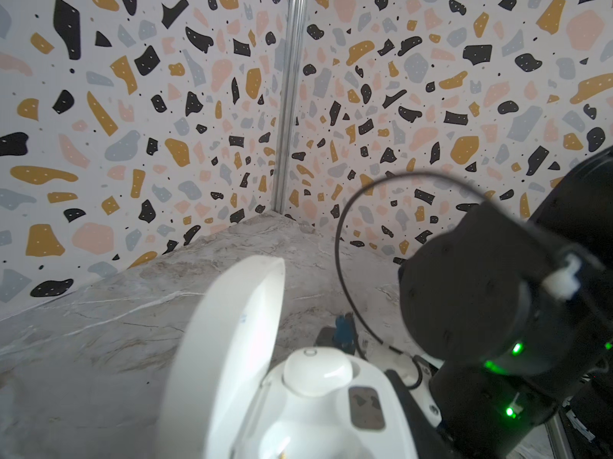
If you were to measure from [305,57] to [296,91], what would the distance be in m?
0.081

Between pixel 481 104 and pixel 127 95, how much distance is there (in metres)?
0.694

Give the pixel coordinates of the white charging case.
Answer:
[322,420]

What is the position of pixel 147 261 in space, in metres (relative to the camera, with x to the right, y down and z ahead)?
(-0.328, 0.064, 0.562)

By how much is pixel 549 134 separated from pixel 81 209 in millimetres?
891

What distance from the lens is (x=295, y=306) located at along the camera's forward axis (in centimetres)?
47.5

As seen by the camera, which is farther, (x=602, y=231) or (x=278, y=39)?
(x=278, y=39)

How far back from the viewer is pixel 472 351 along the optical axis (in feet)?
0.317

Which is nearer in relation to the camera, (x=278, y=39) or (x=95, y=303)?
(x=95, y=303)

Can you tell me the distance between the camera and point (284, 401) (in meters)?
0.071

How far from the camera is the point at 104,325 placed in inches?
15.21

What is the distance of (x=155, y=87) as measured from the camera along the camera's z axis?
0.475 m

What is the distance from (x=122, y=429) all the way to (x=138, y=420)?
14 mm

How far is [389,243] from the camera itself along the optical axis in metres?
0.752

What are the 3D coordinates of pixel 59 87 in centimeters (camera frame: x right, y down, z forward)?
(-32.4, -17.5, 37.5)

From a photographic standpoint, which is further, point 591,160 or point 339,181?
point 339,181

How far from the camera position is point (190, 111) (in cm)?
54.0

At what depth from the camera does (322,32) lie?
685 mm
